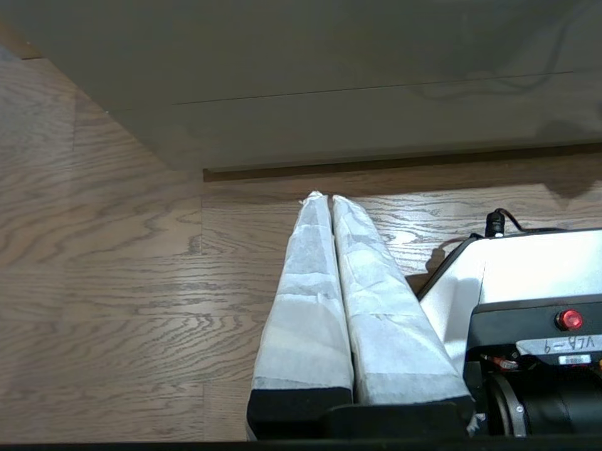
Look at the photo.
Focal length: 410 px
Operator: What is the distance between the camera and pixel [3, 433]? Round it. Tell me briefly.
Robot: The scene depth at pixel [3, 433] is 32 inches.
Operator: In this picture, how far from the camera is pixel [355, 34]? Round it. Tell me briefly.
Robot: Measured from the camera, pixel [355, 34] is 18 inches away.
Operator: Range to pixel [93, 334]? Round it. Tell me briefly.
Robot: The scene depth at pixel [93, 334] is 33 inches.
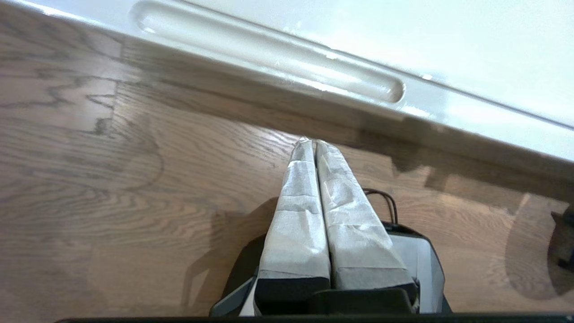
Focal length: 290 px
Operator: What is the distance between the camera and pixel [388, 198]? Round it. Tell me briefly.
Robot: The scene depth at pixel [388, 198] is 34 inches.
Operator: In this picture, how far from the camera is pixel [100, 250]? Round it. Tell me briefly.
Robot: Measured from the camera, pixel [100, 250] is 28 inches away.
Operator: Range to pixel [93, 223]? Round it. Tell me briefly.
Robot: The scene depth at pixel [93, 223] is 27 inches.
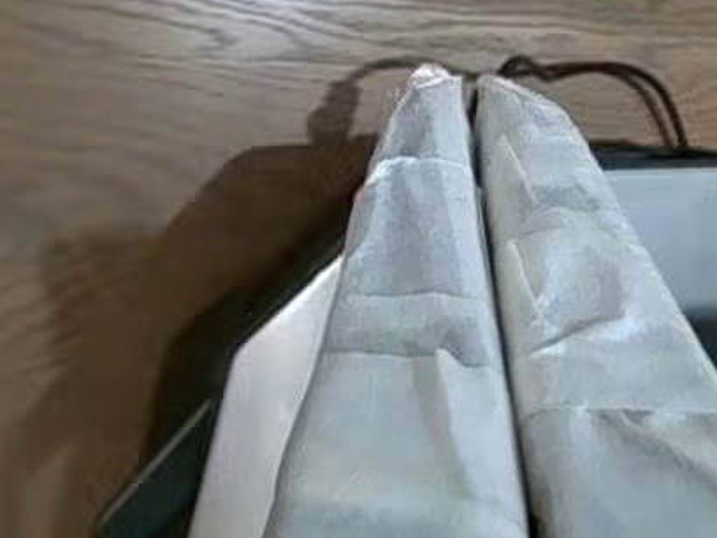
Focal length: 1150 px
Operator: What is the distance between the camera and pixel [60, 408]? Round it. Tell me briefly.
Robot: The scene depth at pixel [60, 408] is 34 inches.
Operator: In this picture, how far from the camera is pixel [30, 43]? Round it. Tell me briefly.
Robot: Measured from the camera, pixel [30, 43] is 31 inches away.
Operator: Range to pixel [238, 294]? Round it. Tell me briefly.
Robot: The scene depth at pixel [238, 294] is 35 inches.
